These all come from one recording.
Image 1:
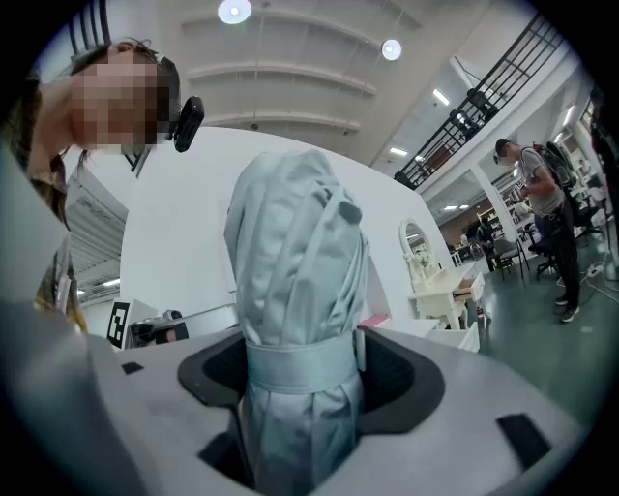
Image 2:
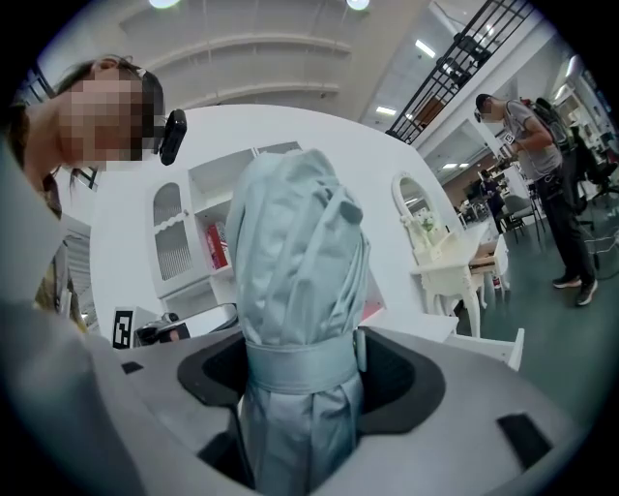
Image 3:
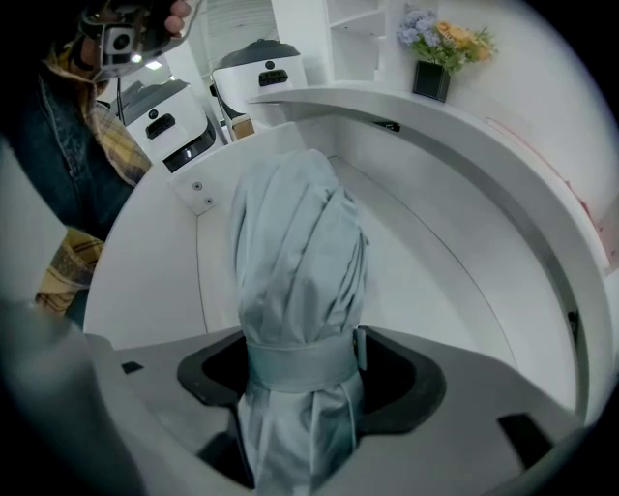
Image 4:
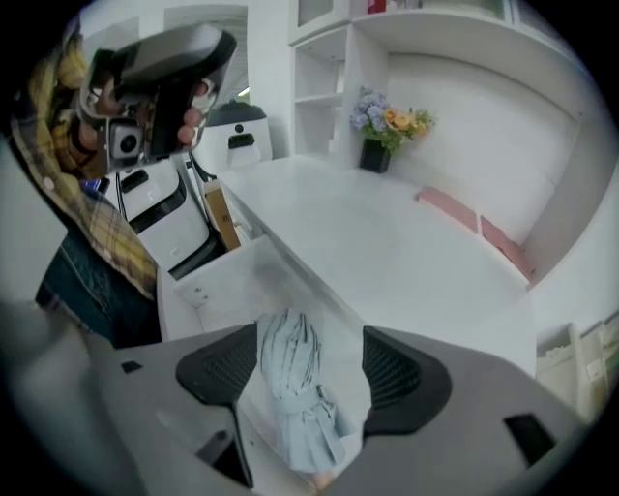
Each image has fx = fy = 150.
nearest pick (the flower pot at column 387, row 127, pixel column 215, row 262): Pixel column 215, row 262
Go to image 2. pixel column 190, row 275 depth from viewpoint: 20.1 inches
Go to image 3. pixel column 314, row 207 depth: 2.9 inches
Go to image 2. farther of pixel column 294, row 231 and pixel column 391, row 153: Pixel column 391, row 153
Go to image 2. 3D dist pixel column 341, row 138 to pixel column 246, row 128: 35.5 inches
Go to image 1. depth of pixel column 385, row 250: 55.2 inches
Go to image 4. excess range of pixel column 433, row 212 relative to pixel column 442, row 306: 6.4 inches
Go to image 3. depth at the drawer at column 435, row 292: 5.0 inches
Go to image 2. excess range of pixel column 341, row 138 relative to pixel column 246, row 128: 10.3 inches
